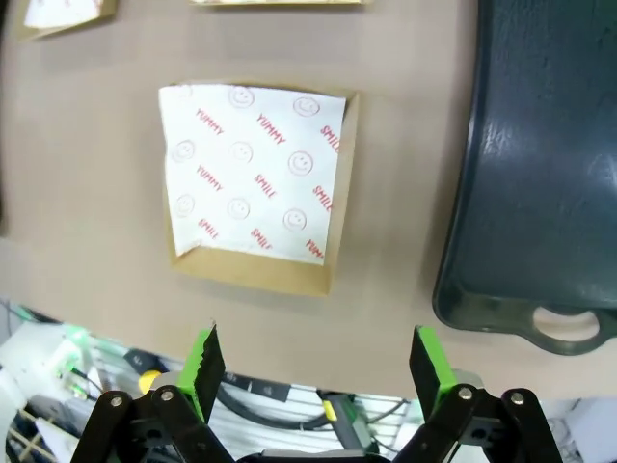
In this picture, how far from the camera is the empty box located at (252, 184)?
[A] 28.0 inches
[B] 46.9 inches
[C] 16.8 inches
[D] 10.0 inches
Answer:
[D]
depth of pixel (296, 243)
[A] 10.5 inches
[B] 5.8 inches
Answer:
[A]
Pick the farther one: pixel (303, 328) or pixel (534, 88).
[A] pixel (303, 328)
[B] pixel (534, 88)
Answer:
[A]
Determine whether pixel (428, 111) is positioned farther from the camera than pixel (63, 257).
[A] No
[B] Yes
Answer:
[A]
